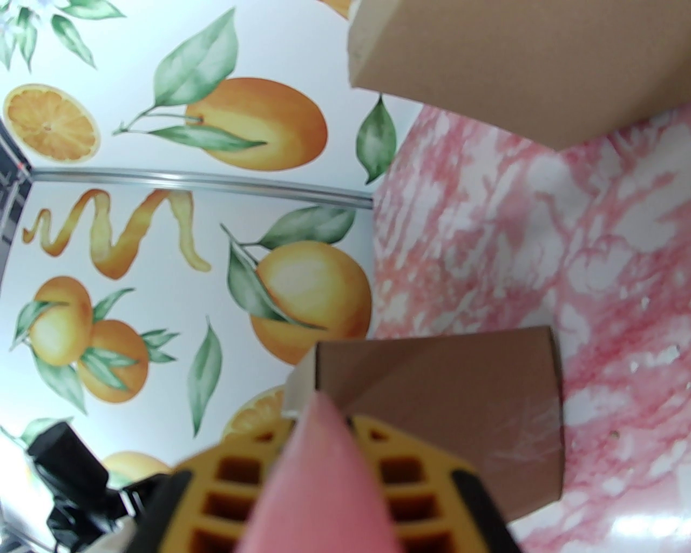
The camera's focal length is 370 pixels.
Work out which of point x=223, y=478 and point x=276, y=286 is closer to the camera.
Point x=223, y=478
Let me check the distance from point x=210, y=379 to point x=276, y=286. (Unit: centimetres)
Approximately 24.5 centimeters
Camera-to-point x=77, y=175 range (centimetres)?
Approximately 74.6 centimeters
